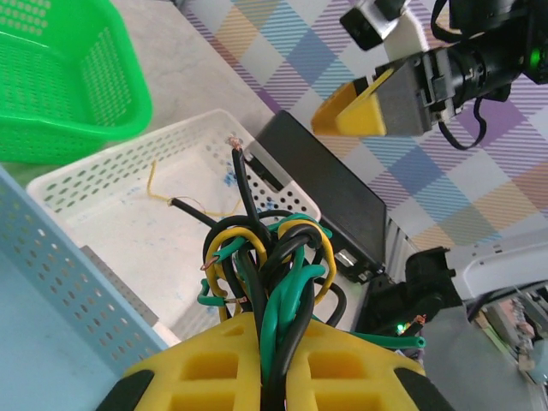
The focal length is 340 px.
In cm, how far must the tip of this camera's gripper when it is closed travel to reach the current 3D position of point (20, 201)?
23.9

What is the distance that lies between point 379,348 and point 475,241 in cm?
83.7

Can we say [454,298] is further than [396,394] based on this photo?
Yes

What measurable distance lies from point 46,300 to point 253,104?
1.809 ft

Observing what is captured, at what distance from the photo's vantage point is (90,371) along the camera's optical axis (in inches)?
10.86

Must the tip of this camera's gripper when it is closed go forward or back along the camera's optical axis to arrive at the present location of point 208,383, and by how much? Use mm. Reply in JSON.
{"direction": "back", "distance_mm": 34}

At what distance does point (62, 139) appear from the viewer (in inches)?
11.93

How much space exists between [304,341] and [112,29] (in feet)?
1.51

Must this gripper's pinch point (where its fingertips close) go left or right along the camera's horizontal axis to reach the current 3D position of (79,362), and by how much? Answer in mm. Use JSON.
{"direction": "left", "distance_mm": 157}

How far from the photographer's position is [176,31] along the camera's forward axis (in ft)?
2.27

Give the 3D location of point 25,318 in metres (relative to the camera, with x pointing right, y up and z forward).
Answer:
(-0.197, -0.090, 0.268)

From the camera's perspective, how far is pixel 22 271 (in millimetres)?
283

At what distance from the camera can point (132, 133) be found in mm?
332

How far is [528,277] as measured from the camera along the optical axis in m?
0.42

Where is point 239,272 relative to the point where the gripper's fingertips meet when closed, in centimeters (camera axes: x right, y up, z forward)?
(-0.9, 1.6, 0.3)

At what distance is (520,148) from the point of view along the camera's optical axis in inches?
26.02

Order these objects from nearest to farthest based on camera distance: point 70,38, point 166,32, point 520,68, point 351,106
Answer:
point 351,106
point 520,68
point 70,38
point 166,32

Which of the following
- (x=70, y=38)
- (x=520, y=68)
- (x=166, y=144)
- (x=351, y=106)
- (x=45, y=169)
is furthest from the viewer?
(x=70, y=38)

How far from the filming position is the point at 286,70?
31.11 inches

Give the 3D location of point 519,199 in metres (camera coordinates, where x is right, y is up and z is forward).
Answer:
(0.526, 0.014, 0.699)

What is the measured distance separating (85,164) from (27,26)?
26.5 cm

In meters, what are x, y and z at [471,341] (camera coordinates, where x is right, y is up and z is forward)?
(0.441, -0.294, 0.726)

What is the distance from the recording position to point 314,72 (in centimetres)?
76.6

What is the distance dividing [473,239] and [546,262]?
0.39 metres

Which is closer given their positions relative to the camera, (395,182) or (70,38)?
(70,38)

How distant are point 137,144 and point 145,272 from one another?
13.5 centimetres
